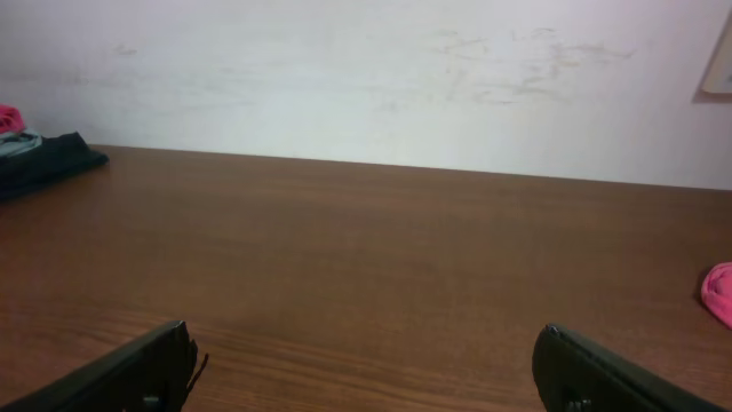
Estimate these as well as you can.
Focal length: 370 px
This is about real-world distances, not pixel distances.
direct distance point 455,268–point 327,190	23.3 cm
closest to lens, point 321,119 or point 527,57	Point 527,57
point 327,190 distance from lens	54.6 cm
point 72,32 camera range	62.1 cm
